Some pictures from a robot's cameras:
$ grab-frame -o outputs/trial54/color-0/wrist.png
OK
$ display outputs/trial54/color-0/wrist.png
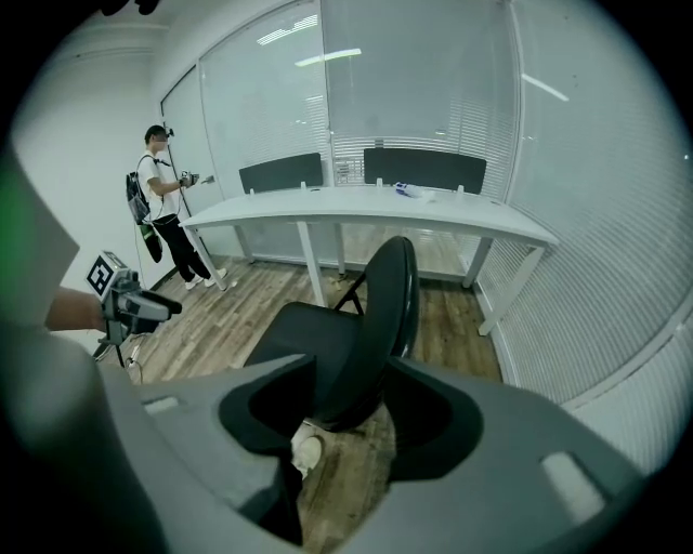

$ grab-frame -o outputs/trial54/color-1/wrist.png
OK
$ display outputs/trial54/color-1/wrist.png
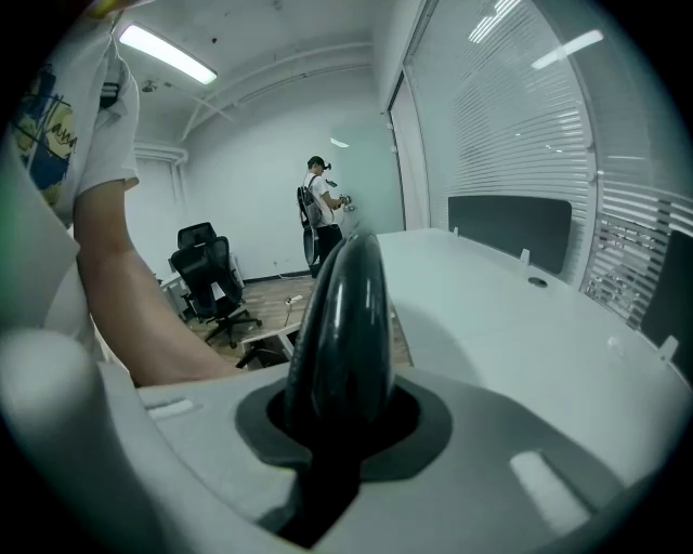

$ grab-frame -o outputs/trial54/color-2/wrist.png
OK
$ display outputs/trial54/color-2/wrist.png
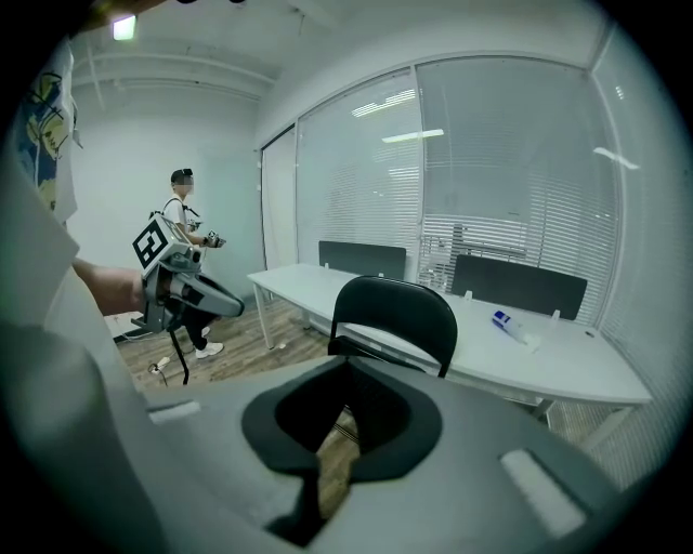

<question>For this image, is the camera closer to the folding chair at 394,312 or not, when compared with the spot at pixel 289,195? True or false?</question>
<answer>True.</answer>
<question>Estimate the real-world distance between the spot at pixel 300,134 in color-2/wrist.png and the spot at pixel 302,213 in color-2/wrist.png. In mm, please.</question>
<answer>About 884 mm.</answer>
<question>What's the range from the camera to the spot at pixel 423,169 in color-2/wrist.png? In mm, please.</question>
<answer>About 827 mm.</answer>
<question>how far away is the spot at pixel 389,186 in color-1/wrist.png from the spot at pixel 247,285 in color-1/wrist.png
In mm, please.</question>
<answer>About 3116 mm.</answer>
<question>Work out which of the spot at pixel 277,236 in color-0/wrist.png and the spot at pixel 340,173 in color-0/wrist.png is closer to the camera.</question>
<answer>The spot at pixel 340,173 in color-0/wrist.png.</answer>
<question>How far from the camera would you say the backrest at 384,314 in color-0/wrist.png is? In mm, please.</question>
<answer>About 204 mm.</answer>
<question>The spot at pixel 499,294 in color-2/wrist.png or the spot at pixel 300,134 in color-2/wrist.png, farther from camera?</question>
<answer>The spot at pixel 300,134 in color-2/wrist.png.</answer>
